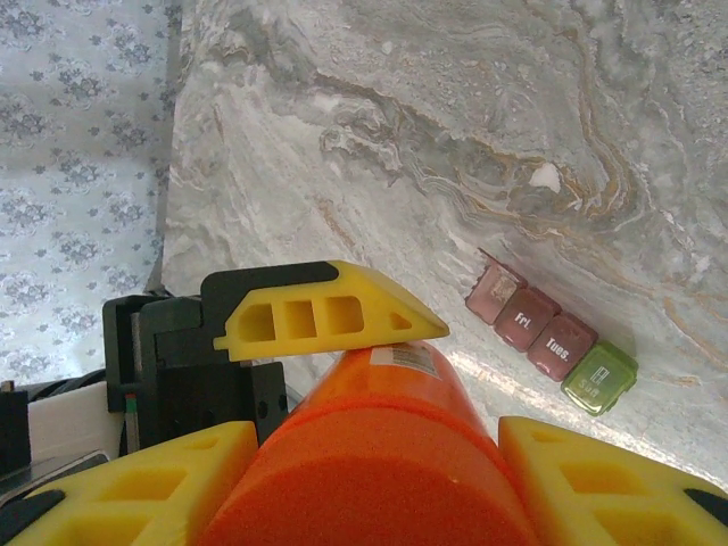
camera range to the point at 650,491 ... 0.064 meters.
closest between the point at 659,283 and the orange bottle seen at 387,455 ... The orange bottle seen at 387,455.
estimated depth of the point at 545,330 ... 0.292 meters.
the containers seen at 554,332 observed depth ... 0.288 meters.
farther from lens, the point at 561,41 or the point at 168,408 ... The point at 561,41.
